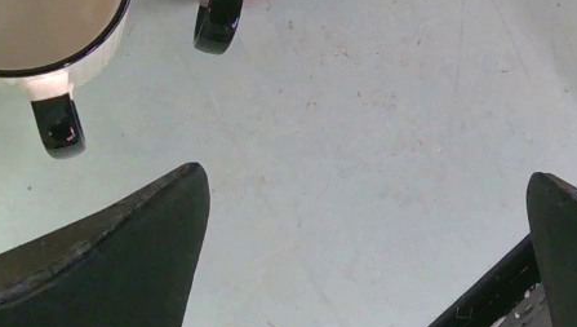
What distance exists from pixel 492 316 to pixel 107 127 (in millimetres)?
288

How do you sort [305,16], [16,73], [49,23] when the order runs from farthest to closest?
1. [305,16]
2. [49,23]
3. [16,73]

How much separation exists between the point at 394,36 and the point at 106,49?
198mm

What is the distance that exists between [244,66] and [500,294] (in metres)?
0.25

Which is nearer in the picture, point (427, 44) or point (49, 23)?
point (49, 23)

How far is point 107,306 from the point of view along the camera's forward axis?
103mm

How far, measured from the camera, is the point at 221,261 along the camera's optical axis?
0.34m

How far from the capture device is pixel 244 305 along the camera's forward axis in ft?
1.11

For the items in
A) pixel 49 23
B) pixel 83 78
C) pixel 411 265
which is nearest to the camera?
pixel 83 78

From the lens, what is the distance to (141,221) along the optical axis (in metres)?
0.12

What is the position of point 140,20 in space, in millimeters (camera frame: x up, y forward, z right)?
(81, 321, -82)

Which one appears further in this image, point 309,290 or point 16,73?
point 309,290

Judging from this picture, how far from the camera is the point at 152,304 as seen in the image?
0.12 metres

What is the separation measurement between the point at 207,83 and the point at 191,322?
0.14 meters

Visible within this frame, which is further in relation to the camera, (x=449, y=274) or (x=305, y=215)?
(x=449, y=274)

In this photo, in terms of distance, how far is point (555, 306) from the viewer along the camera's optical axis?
122mm

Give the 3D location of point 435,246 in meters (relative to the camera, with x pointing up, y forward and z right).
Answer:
(-0.057, 0.379, 0.102)

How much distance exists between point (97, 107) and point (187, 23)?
68mm

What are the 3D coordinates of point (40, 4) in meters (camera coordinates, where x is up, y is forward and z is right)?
(0.081, 0.297, -0.125)

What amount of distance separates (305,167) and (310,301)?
0.08 meters

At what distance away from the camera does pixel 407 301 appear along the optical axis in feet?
1.22

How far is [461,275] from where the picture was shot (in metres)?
0.39

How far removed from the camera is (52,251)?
0.10 metres
